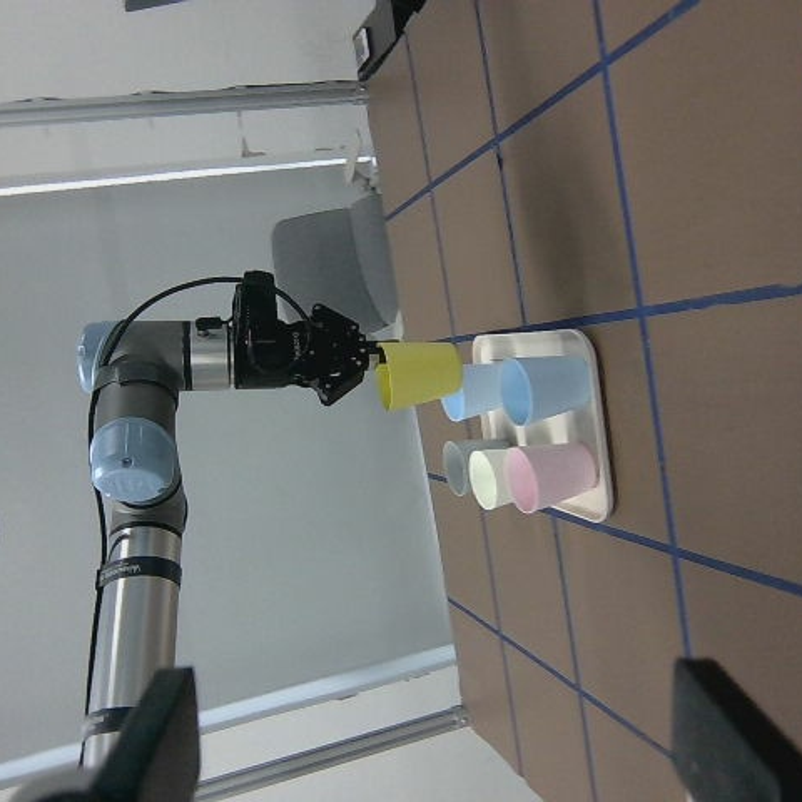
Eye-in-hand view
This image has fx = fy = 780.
Lengthwise, the cup at pixel [545, 475] comes in at around 99 mm.
The physical width of the cup at pixel [545, 475] comes out to 64 mm.
